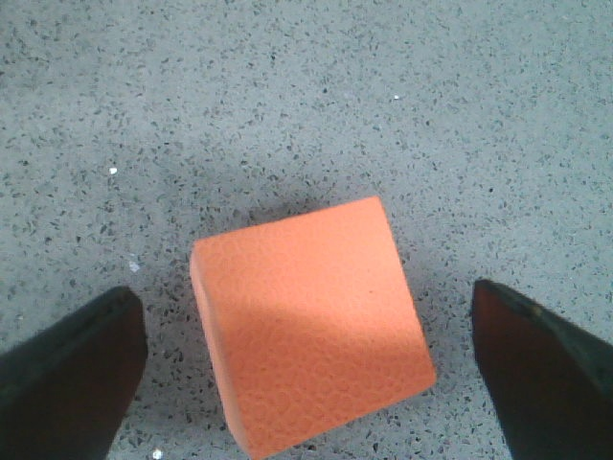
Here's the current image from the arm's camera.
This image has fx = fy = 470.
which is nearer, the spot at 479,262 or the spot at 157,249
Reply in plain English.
The spot at 157,249 is the nearer one.
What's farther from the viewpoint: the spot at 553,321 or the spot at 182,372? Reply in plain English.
The spot at 182,372 is the farther one.
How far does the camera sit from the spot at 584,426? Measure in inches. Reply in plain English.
2.7 inches.
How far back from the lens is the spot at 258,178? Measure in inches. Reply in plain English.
Roughly 8.1 inches.
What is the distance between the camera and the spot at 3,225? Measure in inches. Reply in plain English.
I'd estimate 6.9 inches.
